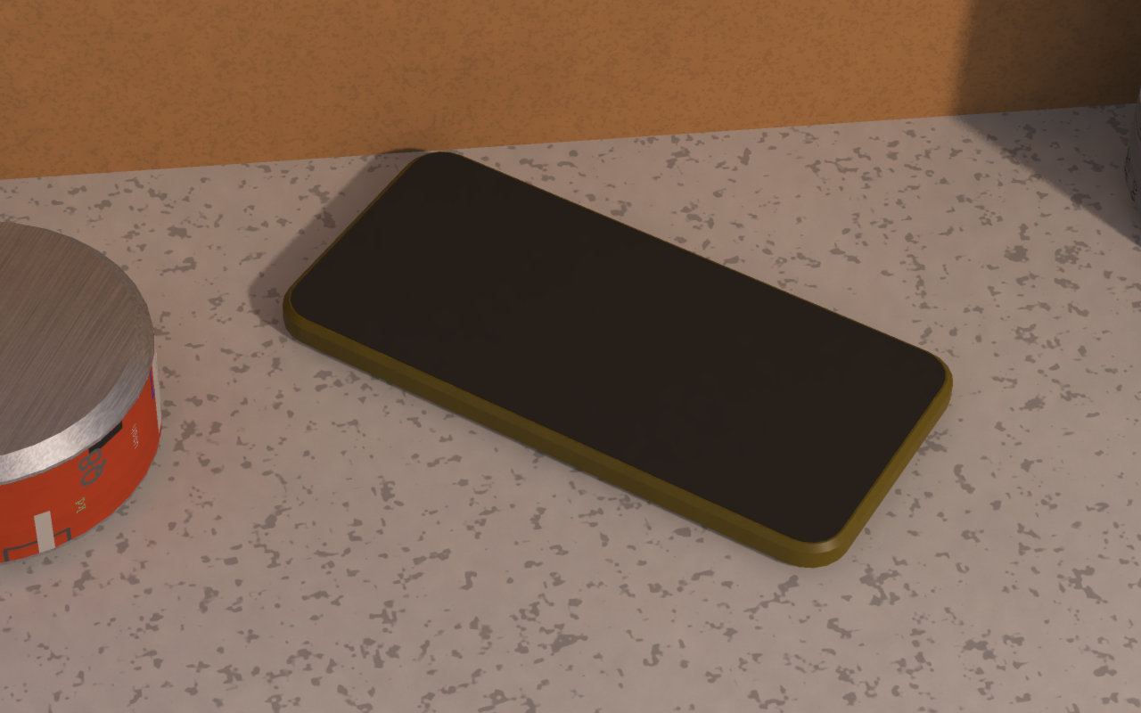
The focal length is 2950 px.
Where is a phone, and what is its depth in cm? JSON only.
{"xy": [623, 356], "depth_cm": 70.6}
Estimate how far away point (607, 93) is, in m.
0.76
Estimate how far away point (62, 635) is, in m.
0.65
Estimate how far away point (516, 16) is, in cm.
74.0
